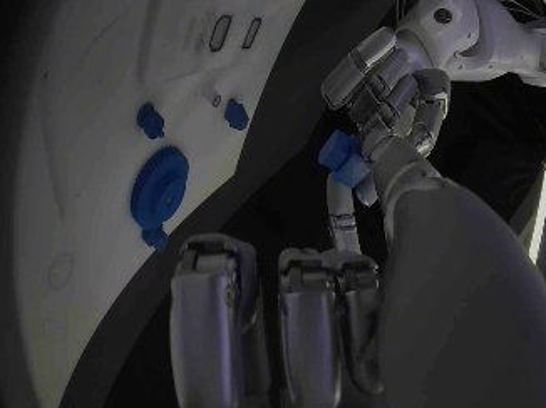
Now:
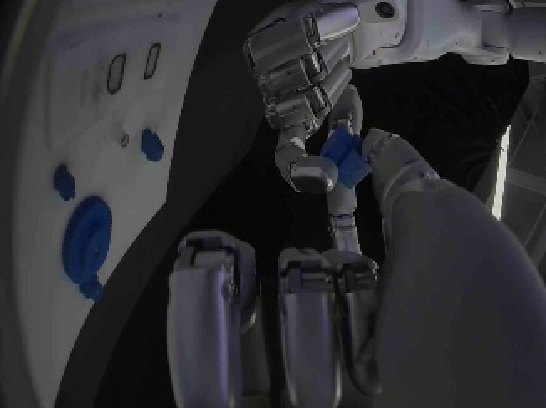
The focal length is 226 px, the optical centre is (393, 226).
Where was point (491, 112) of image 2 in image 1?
[538, 134]
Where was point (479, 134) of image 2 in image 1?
[525, 155]
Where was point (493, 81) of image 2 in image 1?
[542, 102]
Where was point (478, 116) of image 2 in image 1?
[525, 137]
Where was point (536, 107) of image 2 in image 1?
out of view
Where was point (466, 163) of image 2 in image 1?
[510, 183]
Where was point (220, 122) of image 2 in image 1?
[287, 112]
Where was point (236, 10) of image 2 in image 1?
[319, 8]
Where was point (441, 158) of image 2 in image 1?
[487, 175]
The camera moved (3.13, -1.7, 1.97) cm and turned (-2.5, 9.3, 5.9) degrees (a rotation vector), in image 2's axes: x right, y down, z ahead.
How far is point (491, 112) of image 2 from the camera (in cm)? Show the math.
Match in image 1: (538, 134)
Lens distortion: too large to triangulate
Depth ≈ 126.5 cm
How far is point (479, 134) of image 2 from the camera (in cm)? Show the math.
Match in image 1: (525, 155)
Lens distortion: too large to triangulate
Depth ≈ 127.2 cm
